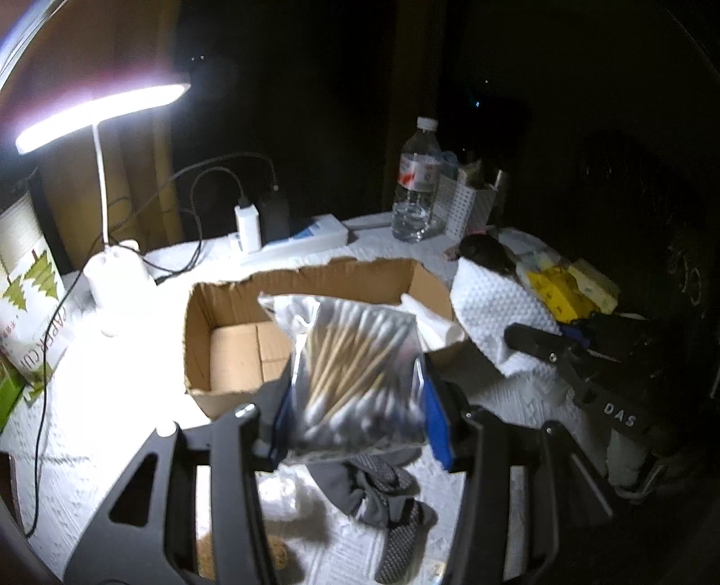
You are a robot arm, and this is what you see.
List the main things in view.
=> Lamp, cardboard box, bottle, bag of cotton swabs, white cloth, cables, grey fabric item, gripper.
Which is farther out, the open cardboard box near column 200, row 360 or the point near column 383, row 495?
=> The farther one is the open cardboard box.
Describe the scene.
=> A gripper holds a clear bag of cotton swabs above a table with a white covering. Behind it are an open cardboard box, a plastic bottle and a lit desk lamp, with cloths and other items around. The background is dark.
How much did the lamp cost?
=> Can't tell from the photo.
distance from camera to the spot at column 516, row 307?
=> It's 15.7 centimetres away.
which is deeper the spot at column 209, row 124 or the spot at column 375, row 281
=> The more distant is the spot at column 209, row 124.
